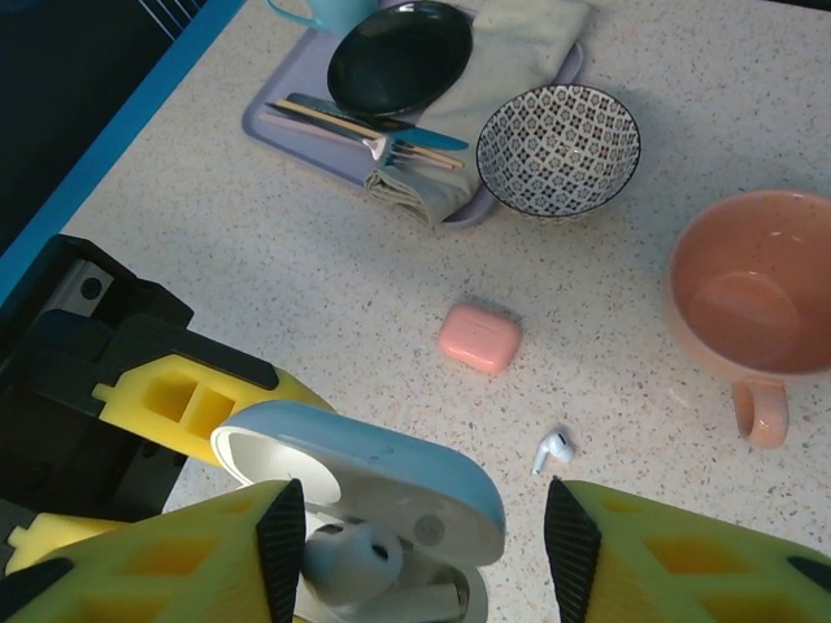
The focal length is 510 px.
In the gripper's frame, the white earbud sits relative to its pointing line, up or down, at 0.4 centimeters down.
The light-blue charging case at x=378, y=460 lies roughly 1.3 centimeters from the fingertips.
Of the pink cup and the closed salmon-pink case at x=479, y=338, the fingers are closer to the closed salmon-pink case.
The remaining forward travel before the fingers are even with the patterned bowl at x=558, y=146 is 37.2 centimeters.
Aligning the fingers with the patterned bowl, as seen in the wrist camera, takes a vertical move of 1.3 centimeters up.
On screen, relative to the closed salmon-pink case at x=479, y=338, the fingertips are lower.
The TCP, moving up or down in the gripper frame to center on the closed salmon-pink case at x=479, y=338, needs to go 11.1 centimeters down.
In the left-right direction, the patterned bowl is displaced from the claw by 11.4 centimeters right.
